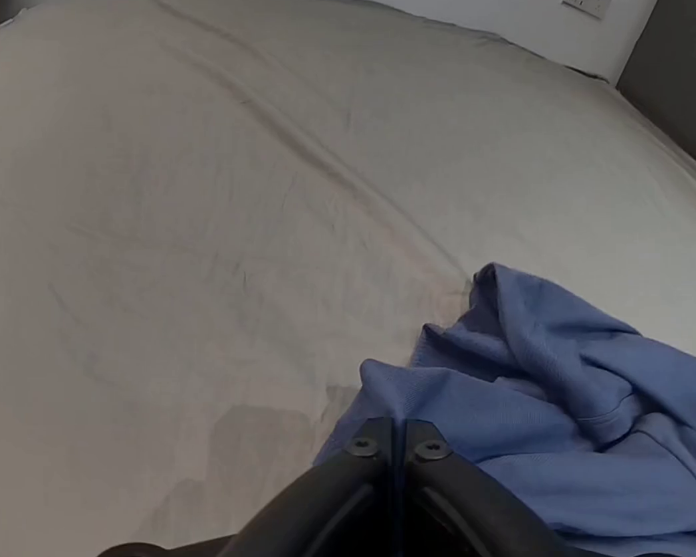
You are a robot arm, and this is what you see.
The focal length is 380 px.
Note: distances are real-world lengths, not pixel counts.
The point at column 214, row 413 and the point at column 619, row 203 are 520 mm apart.
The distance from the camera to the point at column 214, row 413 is 184 mm.
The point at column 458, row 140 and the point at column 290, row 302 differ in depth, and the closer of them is the point at column 290, row 302.
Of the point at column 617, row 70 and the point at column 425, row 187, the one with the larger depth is the point at column 617, row 70.
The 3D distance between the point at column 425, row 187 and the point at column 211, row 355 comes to 238 mm.
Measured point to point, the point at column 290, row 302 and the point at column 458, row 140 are 307 mm apart.
